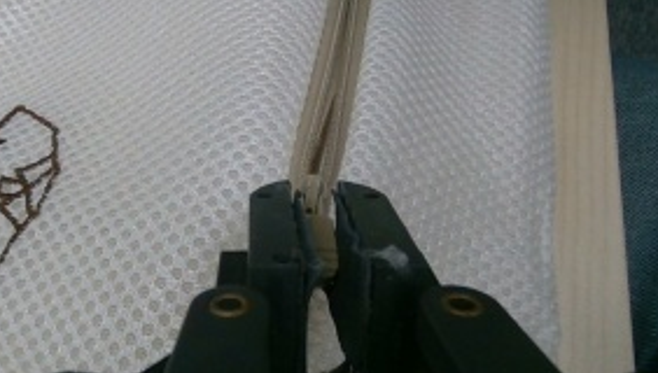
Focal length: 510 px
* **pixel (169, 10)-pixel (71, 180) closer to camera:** Pixel (71, 180).
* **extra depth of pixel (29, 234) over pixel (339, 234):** 4.0 cm.
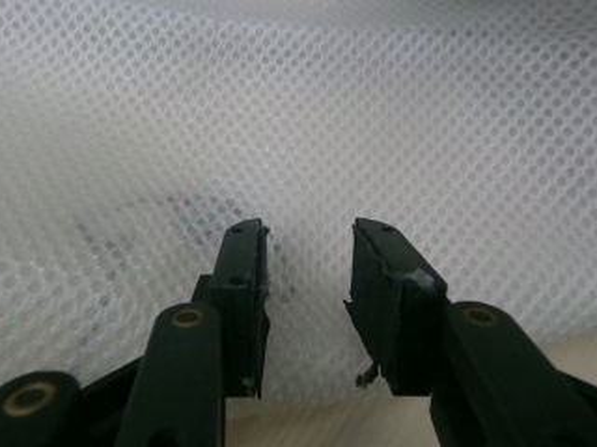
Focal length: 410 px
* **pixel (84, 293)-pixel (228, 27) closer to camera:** Pixel (84, 293).
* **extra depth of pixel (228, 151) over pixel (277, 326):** 3.8 cm.
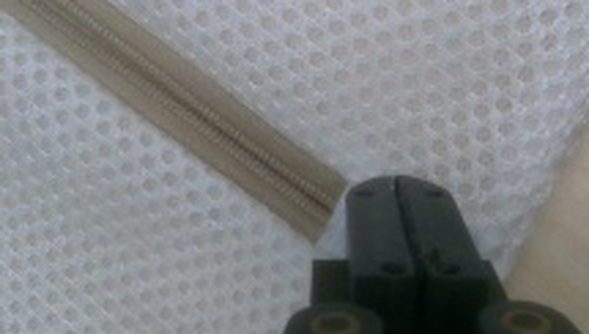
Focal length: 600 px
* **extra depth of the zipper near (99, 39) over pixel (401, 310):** 5.5 cm.
